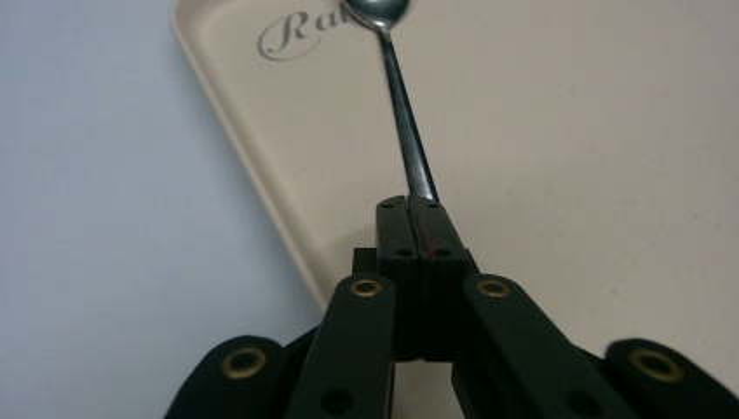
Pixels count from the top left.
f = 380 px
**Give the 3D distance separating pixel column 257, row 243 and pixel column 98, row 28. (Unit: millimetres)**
158

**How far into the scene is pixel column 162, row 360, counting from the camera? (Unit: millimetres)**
107

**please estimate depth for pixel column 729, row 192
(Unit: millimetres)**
128

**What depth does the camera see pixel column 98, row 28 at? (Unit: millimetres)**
191

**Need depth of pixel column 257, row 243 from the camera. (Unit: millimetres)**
126

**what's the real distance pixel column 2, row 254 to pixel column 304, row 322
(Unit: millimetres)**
107

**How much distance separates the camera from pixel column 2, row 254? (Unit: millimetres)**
127

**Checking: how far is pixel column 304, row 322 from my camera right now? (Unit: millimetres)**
112

